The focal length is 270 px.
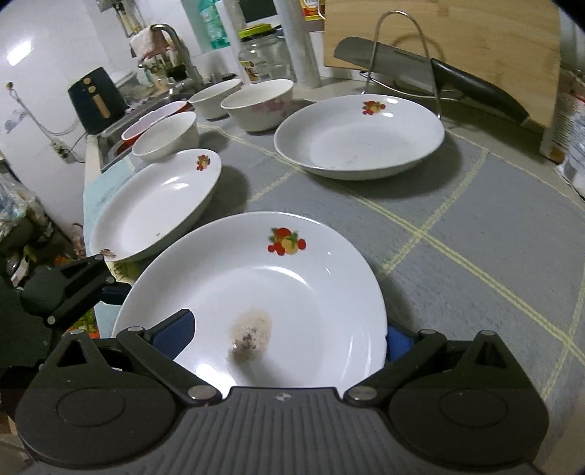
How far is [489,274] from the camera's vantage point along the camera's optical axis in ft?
0.485

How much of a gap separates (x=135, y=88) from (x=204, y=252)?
1.306 metres

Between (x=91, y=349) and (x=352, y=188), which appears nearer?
(x=91, y=349)

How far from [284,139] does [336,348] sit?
0.225 metres

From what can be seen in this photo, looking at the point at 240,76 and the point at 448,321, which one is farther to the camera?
the point at 240,76

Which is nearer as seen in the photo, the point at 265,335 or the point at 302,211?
the point at 265,335

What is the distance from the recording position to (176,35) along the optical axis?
576mm

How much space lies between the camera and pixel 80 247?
1.553 m

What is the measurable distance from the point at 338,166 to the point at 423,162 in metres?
0.088

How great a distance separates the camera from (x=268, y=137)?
346 mm

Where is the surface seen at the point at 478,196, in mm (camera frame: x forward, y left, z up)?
(192, -169, 47)

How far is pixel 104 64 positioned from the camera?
1243 mm

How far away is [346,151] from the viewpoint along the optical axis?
0.271m

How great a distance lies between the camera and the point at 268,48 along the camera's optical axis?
17.73 inches

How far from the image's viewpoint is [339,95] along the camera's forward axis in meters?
0.405

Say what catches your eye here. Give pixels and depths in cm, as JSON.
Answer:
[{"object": "tabletop", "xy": [475, 227], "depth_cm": 17.5}]

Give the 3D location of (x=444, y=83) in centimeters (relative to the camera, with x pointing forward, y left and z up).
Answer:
(23.0, -18.3, 19.2)

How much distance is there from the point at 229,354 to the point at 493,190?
10.15 inches
